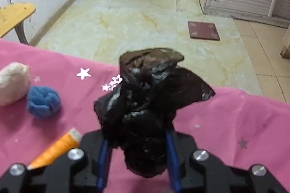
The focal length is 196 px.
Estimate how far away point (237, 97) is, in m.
0.179
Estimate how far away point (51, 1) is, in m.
1.711
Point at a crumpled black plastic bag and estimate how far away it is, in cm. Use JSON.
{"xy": [150, 107], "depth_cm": 9.9}
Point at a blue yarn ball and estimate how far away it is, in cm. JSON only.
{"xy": [43, 101], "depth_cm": 15.8}
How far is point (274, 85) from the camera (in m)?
1.150
